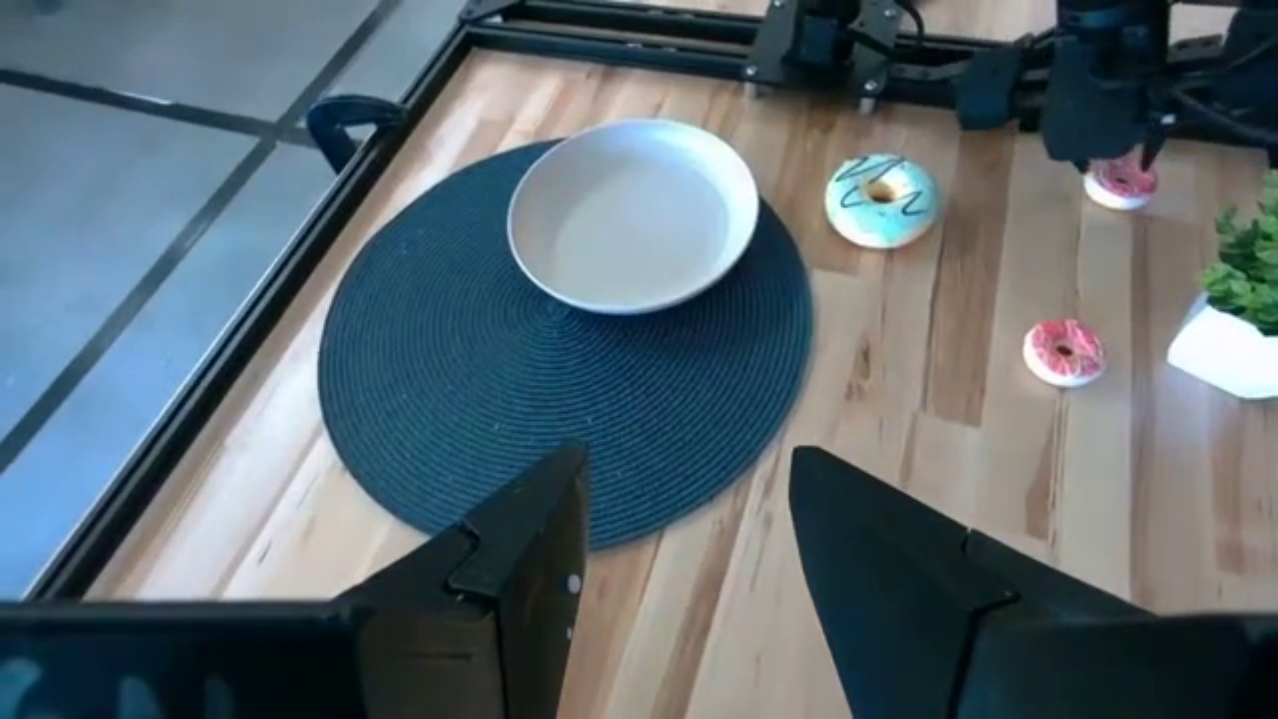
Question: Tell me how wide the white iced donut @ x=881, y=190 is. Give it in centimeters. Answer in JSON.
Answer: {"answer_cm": 8.5}

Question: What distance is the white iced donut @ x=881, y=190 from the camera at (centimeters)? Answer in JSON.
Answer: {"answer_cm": 51.0}

